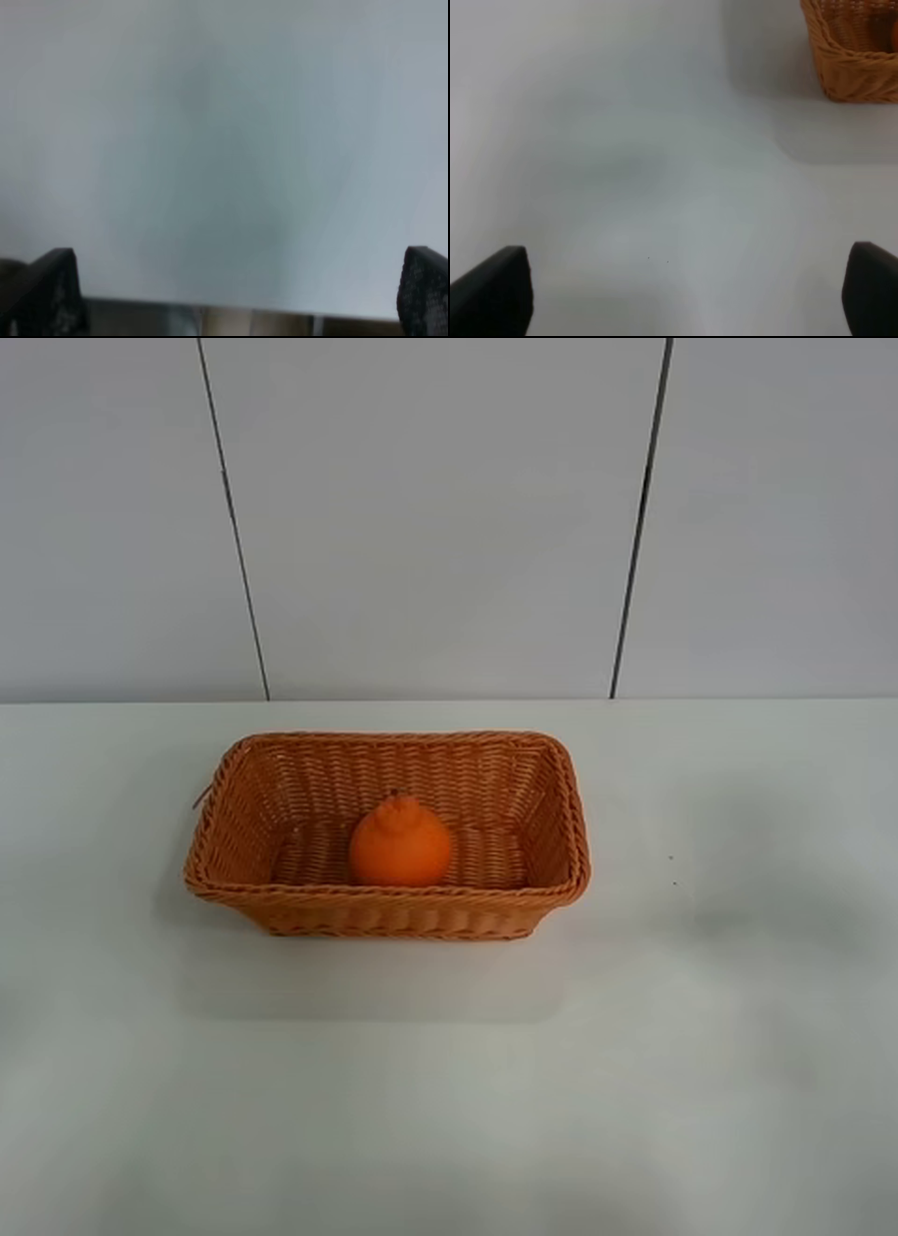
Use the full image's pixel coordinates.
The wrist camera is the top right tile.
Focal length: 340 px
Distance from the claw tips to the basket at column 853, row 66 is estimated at 338 millimeters.
